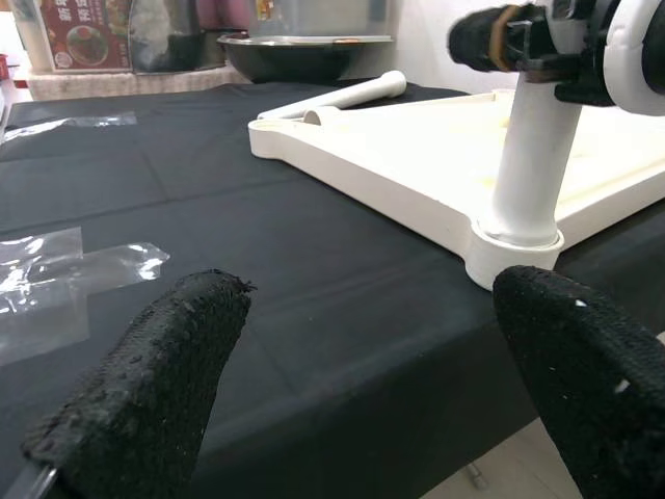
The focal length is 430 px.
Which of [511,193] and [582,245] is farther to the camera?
[582,245]

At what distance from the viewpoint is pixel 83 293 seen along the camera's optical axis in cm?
24.8

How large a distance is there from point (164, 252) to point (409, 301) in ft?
0.556

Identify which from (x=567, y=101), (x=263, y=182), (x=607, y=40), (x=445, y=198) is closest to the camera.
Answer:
(x=607, y=40)

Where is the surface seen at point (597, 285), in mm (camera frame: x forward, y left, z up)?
(278, -173, -23)

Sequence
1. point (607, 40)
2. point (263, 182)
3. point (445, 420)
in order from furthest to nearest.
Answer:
1. point (263, 182)
2. point (445, 420)
3. point (607, 40)

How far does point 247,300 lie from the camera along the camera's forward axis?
105 mm

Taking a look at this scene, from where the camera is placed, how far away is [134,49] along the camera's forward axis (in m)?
0.957

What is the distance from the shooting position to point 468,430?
249mm

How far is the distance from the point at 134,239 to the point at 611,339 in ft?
1.002

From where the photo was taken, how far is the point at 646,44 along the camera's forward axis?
14.8 centimetres

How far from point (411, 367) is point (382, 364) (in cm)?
1.5

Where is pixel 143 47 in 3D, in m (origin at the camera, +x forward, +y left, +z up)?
(0.961, 0.435, 0.462)

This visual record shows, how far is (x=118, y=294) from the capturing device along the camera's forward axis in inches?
9.78

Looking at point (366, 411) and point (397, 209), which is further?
point (397, 209)

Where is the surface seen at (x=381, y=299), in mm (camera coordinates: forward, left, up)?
(254, -28, -30)

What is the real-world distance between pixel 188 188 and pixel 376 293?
0.222m

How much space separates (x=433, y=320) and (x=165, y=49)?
39.76 inches

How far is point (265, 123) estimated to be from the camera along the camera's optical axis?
0.470m

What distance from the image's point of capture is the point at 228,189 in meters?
0.390

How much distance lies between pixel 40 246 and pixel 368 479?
263 mm

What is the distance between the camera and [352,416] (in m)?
0.196

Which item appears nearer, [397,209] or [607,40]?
[607,40]
